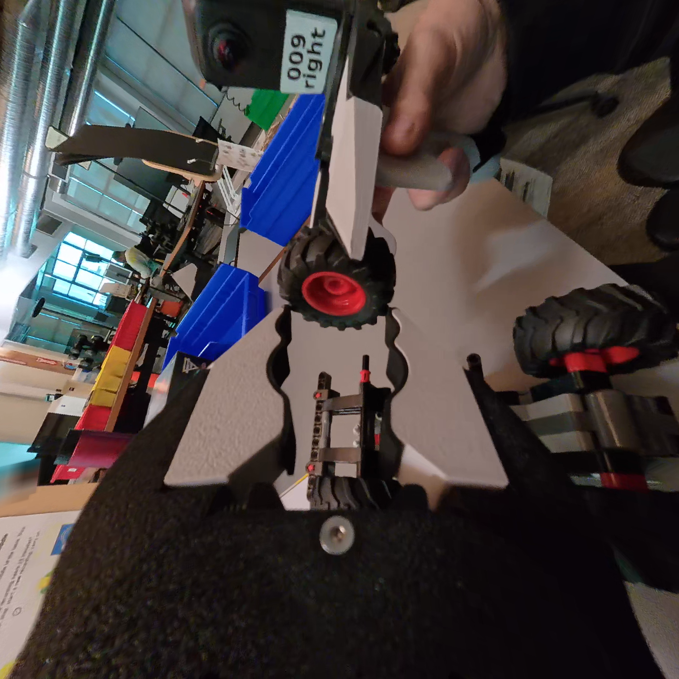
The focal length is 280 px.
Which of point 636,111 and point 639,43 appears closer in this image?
point 639,43

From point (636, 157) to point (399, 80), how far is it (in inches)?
9.70

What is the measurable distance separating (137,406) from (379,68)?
7.329 ft

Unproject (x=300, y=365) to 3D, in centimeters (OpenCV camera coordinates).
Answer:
(-5.9, 3.9, 43.3)

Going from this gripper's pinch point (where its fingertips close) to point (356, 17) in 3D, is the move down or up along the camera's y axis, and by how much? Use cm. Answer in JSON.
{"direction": "up", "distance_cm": 12.4}

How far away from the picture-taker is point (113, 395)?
1.612 m

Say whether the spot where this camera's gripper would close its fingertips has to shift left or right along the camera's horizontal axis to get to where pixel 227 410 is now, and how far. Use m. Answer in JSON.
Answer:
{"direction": "left", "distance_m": 0.031}

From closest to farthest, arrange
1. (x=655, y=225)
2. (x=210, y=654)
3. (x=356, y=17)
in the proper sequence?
(x=210, y=654), (x=356, y=17), (x=655, y=225)

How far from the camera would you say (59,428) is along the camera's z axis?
2.090 metres

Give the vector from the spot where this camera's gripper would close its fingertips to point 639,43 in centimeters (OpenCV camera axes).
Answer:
(17.2, -15.5, 1.1)

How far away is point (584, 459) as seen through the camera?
116 mm

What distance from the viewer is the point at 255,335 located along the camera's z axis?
111mm

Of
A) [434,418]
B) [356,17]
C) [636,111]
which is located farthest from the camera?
[636,111]

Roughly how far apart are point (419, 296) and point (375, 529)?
11.12 inches

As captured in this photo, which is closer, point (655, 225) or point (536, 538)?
point (536, 538)

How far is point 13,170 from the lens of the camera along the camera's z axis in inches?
176.13

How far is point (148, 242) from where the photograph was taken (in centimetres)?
450.8

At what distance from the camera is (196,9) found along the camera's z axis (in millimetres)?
143

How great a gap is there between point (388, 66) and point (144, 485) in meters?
0.216

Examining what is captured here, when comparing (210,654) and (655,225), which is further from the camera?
(655,225)

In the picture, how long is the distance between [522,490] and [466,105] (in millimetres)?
202

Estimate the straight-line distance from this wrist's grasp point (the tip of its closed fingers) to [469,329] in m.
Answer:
0.154

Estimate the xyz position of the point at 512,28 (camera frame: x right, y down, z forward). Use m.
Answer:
(0.094, -0.168, 0.154)

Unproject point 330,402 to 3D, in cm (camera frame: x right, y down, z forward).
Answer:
(-0.6, 4.4, 19.7)

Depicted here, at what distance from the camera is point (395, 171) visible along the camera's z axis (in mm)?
124

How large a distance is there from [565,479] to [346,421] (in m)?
0.240

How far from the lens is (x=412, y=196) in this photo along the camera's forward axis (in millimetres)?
186
